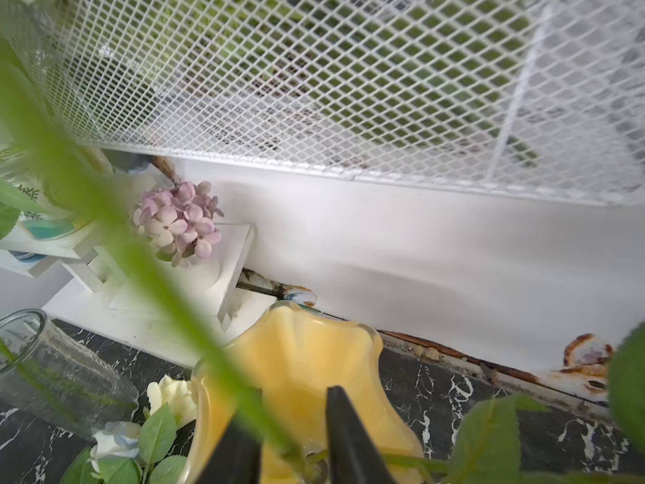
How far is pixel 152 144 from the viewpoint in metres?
0.197

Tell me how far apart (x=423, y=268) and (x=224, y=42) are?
313 mm

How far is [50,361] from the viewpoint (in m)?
0.260

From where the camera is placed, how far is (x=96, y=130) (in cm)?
20.9

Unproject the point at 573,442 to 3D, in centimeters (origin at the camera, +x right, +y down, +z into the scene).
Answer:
(28.9, 21.7, 34.4)

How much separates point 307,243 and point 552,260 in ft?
0.917

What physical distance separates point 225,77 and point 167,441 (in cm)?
38.1

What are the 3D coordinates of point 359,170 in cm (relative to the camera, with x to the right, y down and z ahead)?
(2.0, -3.7, 15.5)

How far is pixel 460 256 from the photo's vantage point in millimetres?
330

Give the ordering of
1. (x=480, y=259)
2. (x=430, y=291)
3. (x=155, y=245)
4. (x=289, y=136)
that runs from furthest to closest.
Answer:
(x=430, y=291) → (x=480, y=259) → (x=155, y=245) → (x=289, y=136)

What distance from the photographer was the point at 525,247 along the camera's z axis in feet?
0.969

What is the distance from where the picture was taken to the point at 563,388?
395 mm

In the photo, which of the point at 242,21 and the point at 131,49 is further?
the point at 131,49

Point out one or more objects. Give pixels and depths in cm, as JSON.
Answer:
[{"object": "small purple hydrangea", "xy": [177, 221], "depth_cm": 24.7}]

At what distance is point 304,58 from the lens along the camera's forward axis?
13.3 centimetres

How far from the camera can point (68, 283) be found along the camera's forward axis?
0.538 metres

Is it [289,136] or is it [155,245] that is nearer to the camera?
[289,136]

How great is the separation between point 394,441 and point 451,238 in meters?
0.221
